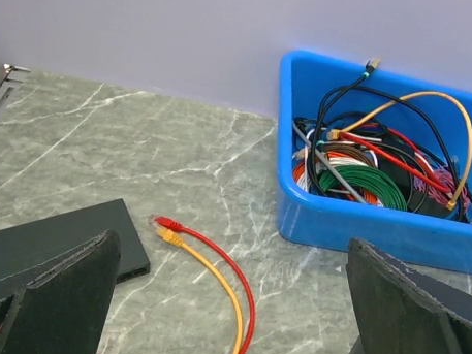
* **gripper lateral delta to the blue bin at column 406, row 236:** right 20.0 cm
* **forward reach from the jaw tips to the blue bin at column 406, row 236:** 20.4 cm
